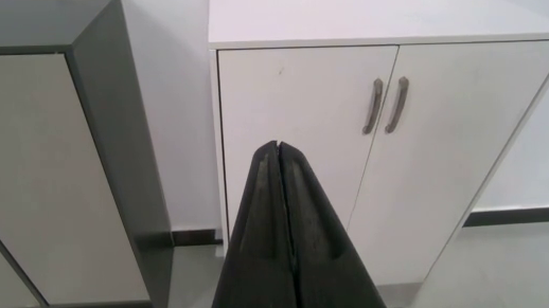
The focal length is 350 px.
### What's the distance between pixel (167, 42) and pixel (249, 14) (centimetres)?
About 24.1cm apart.

### what is distance of pixel (107, 46) to the camera
[centimetres]
The camera is 55.2cm from pixel (107, 46).

### Any idea how far pixel (163, 92) is from pixel (415, 60) (centimetres)?
51.4cm or so.

### whats closer to the camera pixel (415, 60) or pixel (167, 42)
pixel (415, 60)

### Would pixel (298, 83) be farther from the viewpoint than pixel (163, 92)? Answer yes or no.
No

### For this image, determine the depth of pixel (548, 60). [centimetres]
I'd estimate 51.9cm.

### Distance of pixel (249, 14) from camera < 20cm? Answer yes or no.
No

